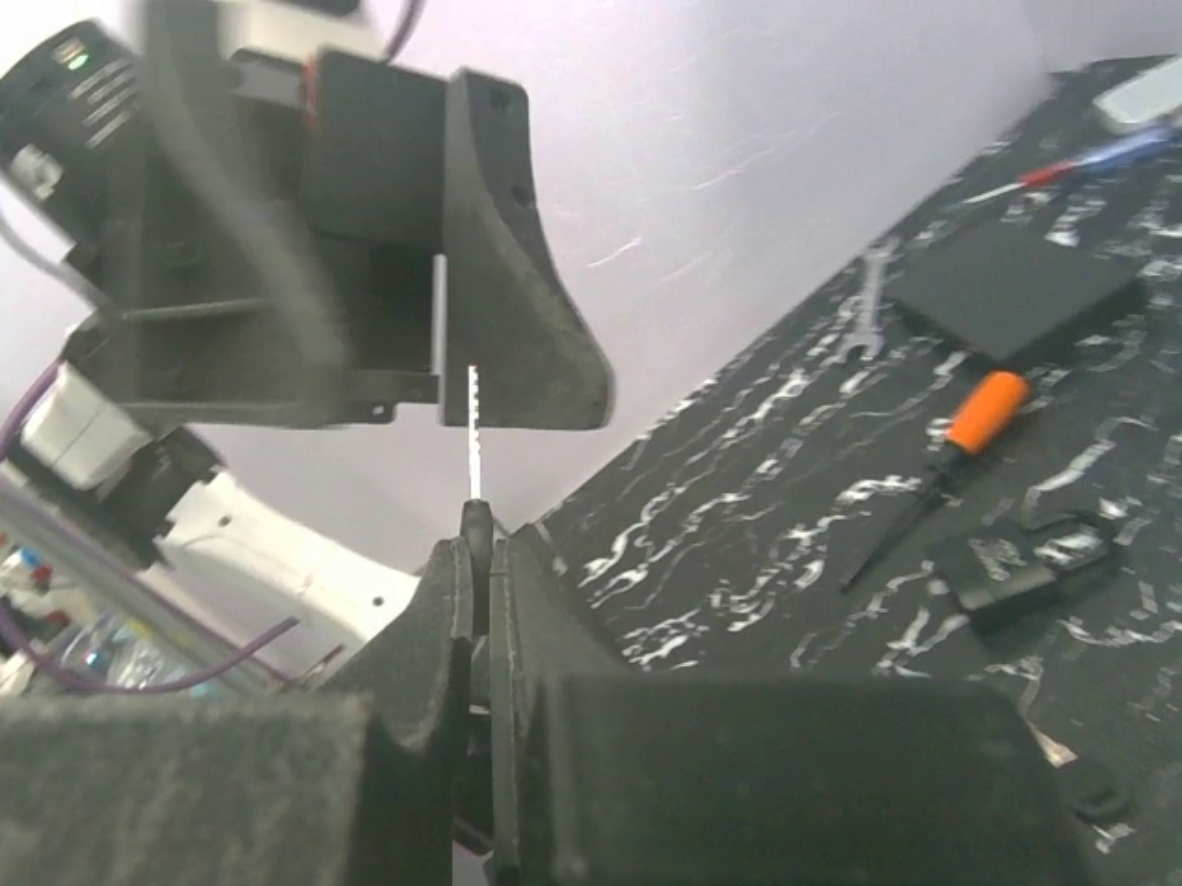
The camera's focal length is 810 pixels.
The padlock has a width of 4.8 cm.
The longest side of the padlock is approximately 9.3 cm.
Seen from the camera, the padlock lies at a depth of 43.6 cm.
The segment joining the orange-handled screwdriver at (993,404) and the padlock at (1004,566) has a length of 13.4 cm.
